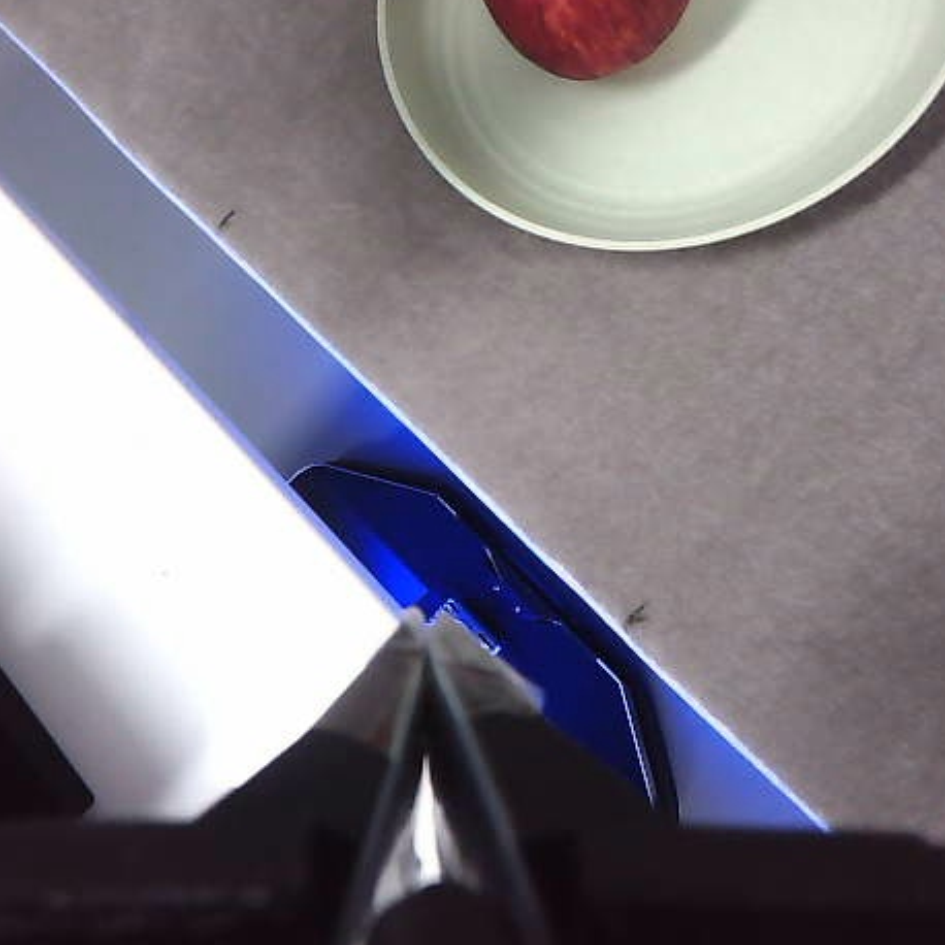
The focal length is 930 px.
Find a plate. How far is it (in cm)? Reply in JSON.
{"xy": [723, 139], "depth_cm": 32.2}
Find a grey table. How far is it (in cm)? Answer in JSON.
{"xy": [785, 508], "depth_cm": 30.3}
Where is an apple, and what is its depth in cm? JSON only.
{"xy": [582, 17], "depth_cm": 29.1}
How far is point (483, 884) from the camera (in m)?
0.088
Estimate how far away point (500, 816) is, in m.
0.081
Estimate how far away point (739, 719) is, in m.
0.297
